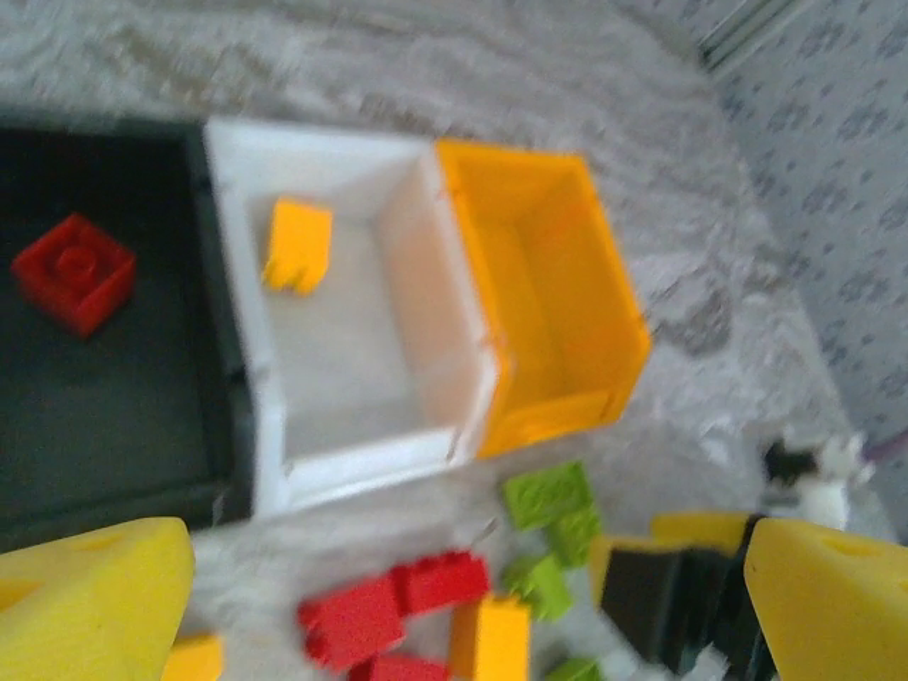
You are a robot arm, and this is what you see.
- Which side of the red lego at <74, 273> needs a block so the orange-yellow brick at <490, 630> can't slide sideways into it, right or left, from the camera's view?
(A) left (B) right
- (B)
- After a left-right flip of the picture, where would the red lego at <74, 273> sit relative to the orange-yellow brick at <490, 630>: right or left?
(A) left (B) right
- (B)
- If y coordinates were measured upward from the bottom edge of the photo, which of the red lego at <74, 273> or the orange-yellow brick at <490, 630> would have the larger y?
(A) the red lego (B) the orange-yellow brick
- (A)
